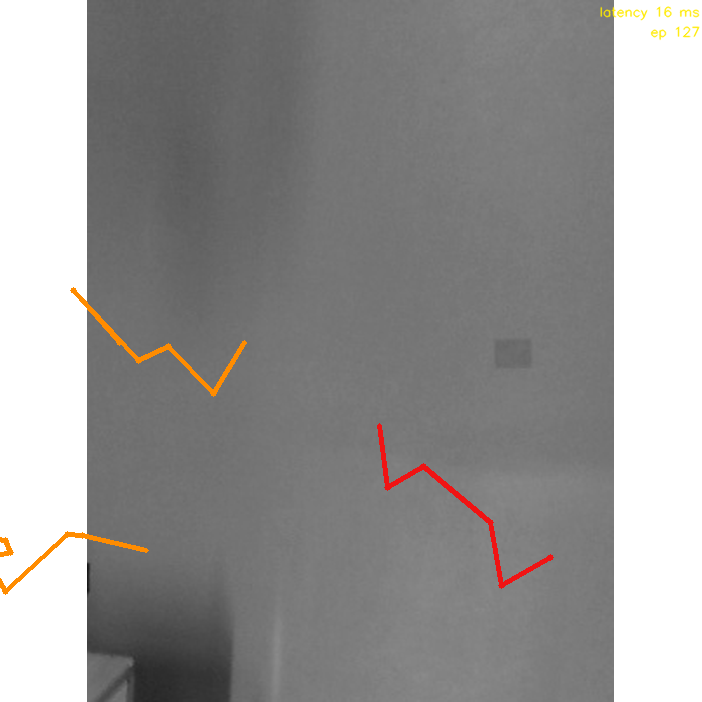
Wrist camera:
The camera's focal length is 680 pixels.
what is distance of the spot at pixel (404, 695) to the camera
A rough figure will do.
Estimated at 56 centimeters.

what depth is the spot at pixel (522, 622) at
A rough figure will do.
The spot at pixel (522, 622) sits about 56 centimeters away.

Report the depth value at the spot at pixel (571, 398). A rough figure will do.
The spot at pixel (571, 398) sits about 57 centimeters away.

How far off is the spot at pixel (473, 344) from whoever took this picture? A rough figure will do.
The camera is 57 centimeters from the spot at pixel (473, 344).

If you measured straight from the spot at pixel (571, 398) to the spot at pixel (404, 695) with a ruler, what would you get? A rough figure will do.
About 29 centimeters apart.

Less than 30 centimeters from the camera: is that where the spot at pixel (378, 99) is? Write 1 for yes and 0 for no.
0

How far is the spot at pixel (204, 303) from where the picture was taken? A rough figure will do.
It's 59 centimeters away.

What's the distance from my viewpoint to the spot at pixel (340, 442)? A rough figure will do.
Approximately 58 centimeters.

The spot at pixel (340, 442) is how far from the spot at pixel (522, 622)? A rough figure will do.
Around 22 centimeters, point to point.

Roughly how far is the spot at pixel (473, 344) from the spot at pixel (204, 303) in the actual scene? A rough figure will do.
I'd say 24 centimeters.

